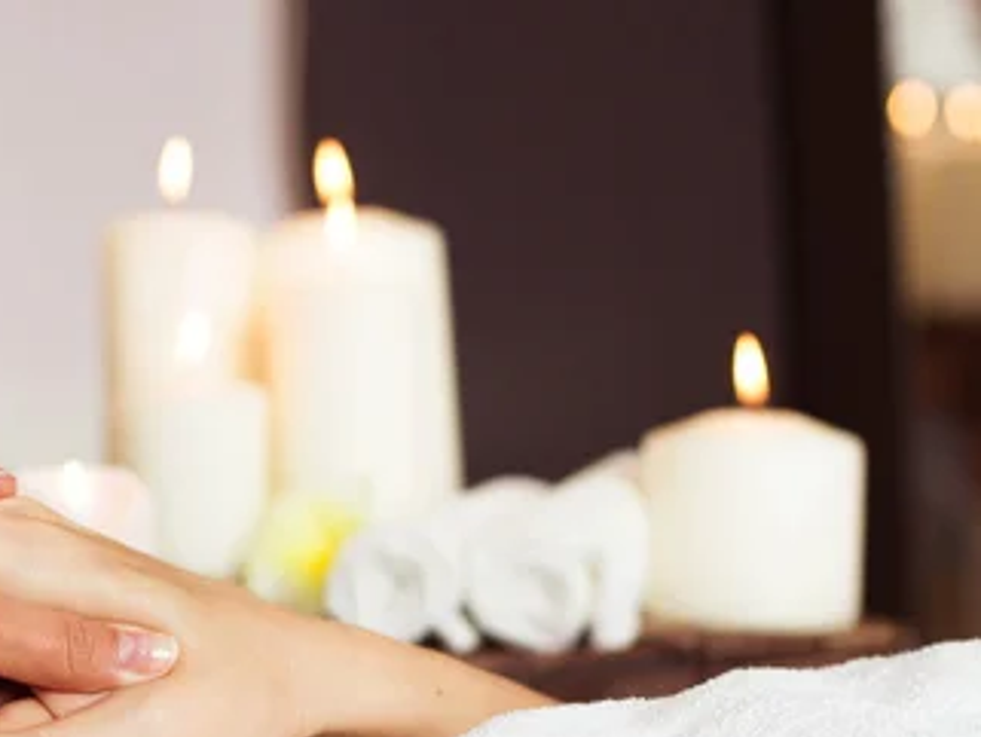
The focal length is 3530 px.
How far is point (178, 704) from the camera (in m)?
0.952
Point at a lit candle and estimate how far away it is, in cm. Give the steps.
Position in the image: (362, 353)
Edge pixels: (331, 142), (383, 521)
Apparent span = sqrt((383 - 331)^2 + (521 - 142)^2) = 383 px
Actual span: about 14.5 cm
Depth = focal length * actual span / apparent span = 3530 * 14.5 / 383 = 133.6 cm
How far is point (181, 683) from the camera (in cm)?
95.6
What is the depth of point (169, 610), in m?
0.977
